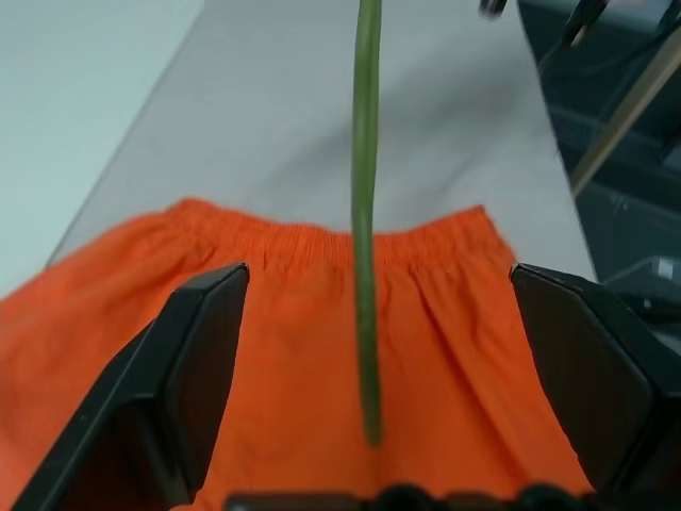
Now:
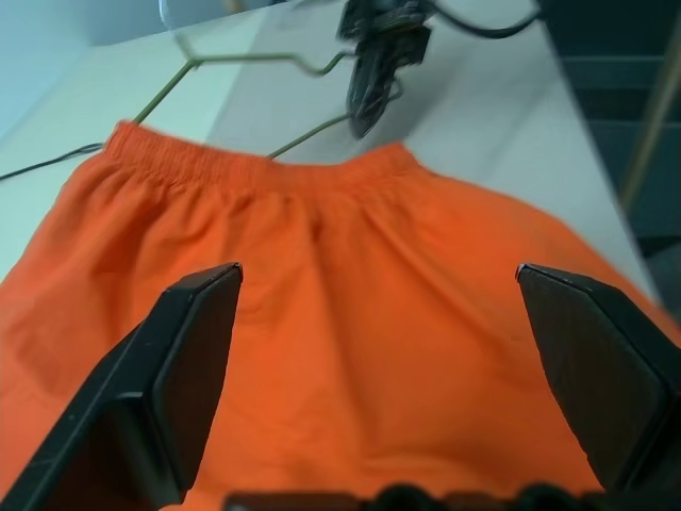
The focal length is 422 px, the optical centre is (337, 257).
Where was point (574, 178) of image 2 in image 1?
hidden
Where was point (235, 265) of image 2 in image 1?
on the gripper
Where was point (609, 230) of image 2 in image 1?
hidden
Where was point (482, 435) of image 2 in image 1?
out of view
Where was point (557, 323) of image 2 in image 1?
on the gripper
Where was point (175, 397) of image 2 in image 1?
on the gripper
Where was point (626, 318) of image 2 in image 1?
on the gripper
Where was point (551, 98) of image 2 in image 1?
[544, 173]
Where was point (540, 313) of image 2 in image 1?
on the gripper
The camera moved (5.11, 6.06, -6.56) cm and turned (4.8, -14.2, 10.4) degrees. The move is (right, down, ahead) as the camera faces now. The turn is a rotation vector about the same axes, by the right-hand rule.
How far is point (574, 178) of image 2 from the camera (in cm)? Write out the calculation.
Same point in image 1: hidden, so can't triangulate
Depth ≈ 30.5 cm
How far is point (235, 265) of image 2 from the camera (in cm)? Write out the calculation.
Same point in image 1: it moves with the camera, so can't triangulate
Depth ≈ 10.2 cm
